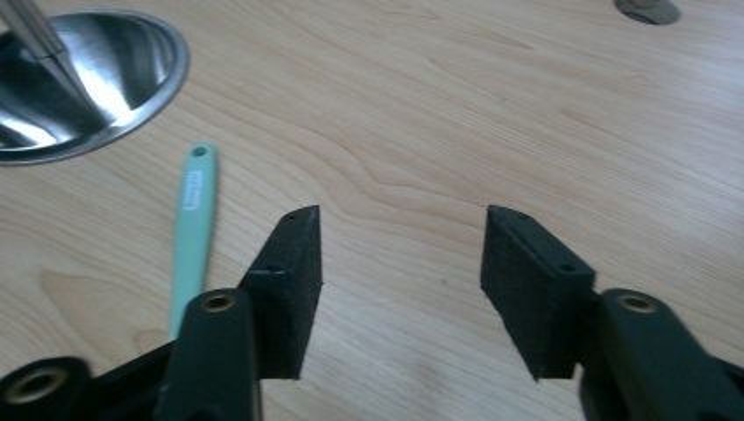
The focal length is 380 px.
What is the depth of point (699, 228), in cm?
18.6
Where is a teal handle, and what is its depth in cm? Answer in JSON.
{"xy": [195, 207], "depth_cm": 17.8}
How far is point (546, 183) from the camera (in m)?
0.200
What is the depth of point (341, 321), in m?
0.158
